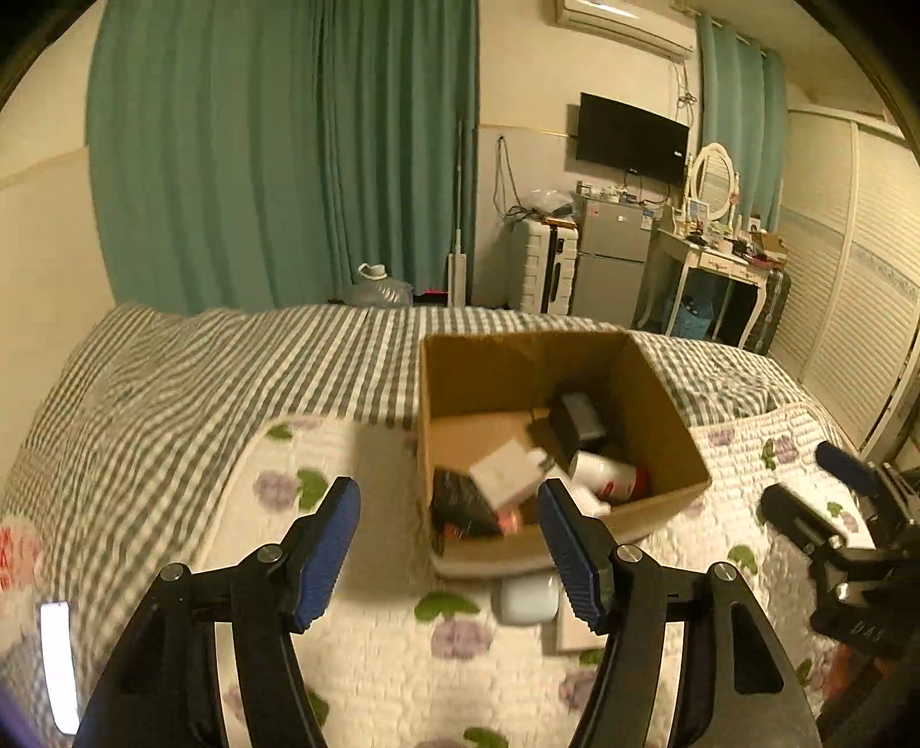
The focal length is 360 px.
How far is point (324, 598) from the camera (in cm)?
7.1
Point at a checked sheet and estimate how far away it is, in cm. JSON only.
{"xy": [173, 392], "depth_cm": 35.4}
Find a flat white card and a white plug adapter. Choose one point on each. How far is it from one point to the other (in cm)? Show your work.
Flat white card: pixel (575, 630), depth ≈ 22.4 cm
White plug adapter: pixel (506, 475), depth ≈ 28.8 cm
Difference in the image plane ≈ 13.3 cm
Depth difference = 28.8 − 22.4 = 6.4 cm
Straight-line distance = √(difference in the image plane² + depth difference²) = √(13.3² + 6.4²) = 14.8 cm
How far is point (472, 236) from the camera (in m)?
1.991
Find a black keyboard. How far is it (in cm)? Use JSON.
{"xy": [460, 507], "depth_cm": 19.6}
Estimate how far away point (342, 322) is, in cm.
52.3
